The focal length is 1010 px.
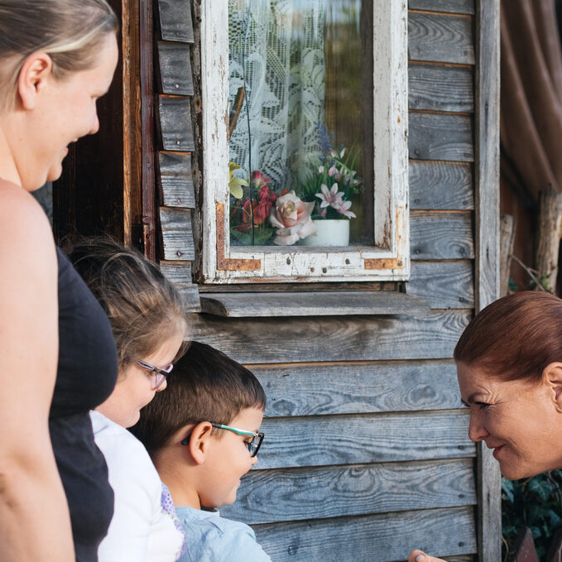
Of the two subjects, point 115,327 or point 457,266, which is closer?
point 115,327

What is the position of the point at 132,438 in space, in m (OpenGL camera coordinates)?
(-0.25, -0.26, -1.68)

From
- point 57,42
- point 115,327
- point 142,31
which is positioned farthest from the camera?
point 142,31

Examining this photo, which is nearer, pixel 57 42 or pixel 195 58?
pixel 57 42

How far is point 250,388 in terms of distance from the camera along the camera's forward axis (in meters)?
2.05

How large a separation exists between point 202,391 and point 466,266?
1.65 metres

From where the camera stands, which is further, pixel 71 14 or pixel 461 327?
pixel 461 327

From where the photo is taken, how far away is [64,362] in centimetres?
130

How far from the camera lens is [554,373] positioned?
6.92 feet

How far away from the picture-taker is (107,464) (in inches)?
59.0

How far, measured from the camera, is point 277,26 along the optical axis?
3.16m

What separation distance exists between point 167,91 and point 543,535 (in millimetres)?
2301

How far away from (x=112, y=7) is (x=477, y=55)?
1.29 meters

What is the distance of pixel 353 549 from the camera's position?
10.4ft

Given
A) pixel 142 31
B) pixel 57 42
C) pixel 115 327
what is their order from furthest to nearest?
pixel 142 31, pixel 115 327, pixel 57 42

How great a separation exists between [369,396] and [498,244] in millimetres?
842

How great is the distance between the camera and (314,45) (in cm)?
324

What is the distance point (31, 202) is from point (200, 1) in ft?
5.72

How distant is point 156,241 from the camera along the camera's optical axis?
2.83m

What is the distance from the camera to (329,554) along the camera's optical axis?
3.11 metres

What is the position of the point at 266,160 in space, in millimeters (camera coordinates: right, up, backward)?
(-46, 373, -3133)

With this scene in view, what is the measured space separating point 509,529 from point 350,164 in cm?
159

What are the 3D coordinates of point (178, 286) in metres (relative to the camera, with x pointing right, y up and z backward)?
(-0.29, -0.02, -2.84)
